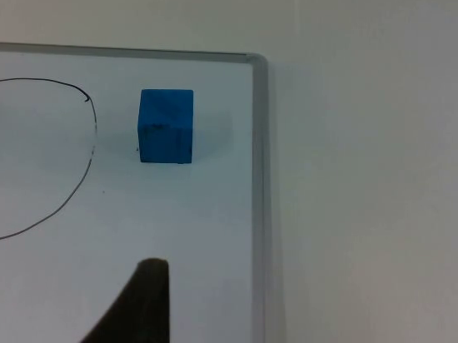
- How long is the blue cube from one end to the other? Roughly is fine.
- 7 cm.
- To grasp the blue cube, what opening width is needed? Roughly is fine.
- 5 cm.
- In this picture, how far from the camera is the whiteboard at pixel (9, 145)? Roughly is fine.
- 49 cm.
